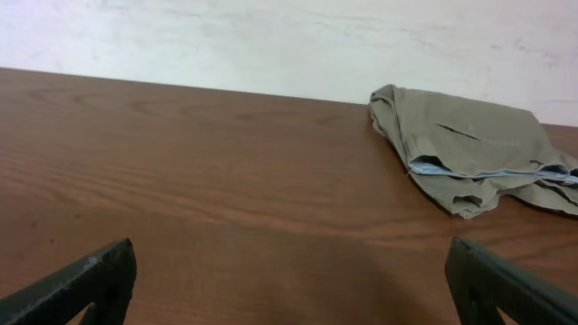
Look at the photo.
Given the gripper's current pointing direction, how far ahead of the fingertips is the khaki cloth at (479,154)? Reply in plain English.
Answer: The khaki cloth at (479,154) lies ahead of the gripper tips, along the gripper axis, by 318 mm.
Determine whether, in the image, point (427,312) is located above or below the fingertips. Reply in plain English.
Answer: Point (427,312) appears below the fingertips in the image.
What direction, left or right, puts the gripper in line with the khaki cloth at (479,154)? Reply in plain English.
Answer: In this image, the khaki cloth at (479,154) sits on the gripper's right.
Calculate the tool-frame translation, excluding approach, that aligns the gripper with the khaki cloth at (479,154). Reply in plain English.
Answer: Aligning the claw with the khaki cloth at (479,154) in the gripper's own frame takes 258 mm to the right and 114 mm down.
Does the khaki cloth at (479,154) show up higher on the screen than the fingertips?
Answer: Yes.
